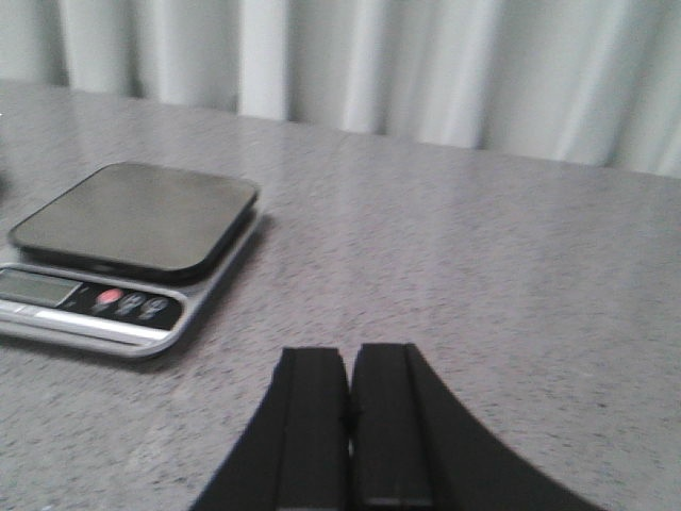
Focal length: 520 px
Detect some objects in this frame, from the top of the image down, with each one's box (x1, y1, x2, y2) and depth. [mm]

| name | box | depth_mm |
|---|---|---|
| white curtain | [0, 0, 681, 177] | 620 |
| silver digital kitchen scale | [0, 163, 260, 358] | 335 |

